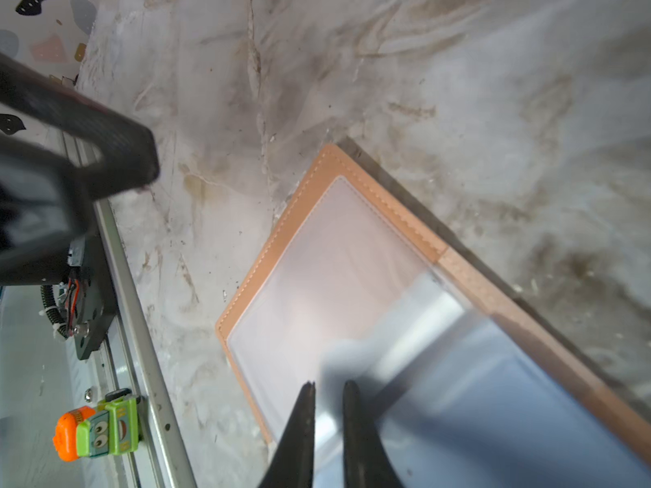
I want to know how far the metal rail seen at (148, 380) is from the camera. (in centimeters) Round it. 19
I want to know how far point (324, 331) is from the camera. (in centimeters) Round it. 11
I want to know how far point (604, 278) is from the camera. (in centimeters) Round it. 6
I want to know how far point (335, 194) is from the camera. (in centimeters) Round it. 11
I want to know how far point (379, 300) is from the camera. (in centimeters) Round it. 9
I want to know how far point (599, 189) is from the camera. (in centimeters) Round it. 7
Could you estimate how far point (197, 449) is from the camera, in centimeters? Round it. 15
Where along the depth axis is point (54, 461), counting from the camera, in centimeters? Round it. 28
